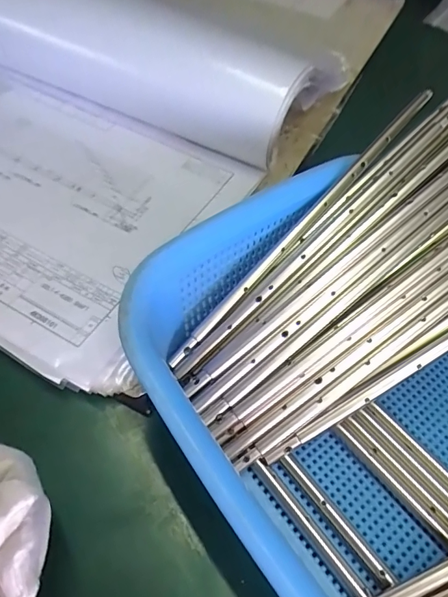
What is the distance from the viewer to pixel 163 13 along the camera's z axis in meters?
0.373

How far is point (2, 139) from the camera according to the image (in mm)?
327

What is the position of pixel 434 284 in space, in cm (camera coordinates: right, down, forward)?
(10.9, -0.7, 22.8)

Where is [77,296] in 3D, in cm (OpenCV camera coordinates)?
(-8.9, -0.1, 26.6)

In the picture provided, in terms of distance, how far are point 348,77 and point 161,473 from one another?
1.243 ft

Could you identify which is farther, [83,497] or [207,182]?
[207,182]

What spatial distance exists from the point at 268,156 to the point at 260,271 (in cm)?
12.2

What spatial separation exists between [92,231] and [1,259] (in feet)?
0.191

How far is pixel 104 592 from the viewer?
196 millimetres

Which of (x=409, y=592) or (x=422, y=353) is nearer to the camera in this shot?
(x=409, y=592)

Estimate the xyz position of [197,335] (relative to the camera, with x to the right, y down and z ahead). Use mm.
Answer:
(-14, 20, 238)

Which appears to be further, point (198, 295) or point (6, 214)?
point (6, 214)

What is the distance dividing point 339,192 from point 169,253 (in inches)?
4.26

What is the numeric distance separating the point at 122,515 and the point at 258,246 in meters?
0.158

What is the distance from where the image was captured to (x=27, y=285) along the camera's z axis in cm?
26.8

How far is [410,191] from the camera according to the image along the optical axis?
0.236 meters

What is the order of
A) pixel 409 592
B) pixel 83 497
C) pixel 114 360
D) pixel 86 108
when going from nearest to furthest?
pixel 409 592, pixel 83 497, pixel 114 360, pixel 86 108

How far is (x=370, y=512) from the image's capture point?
220 mm

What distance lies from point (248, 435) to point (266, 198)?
0.411ft

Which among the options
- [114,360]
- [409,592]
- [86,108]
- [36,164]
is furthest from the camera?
[86,108]

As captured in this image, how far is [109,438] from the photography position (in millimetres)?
232

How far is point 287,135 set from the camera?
14.90 inches

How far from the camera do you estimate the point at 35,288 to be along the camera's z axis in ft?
0.875
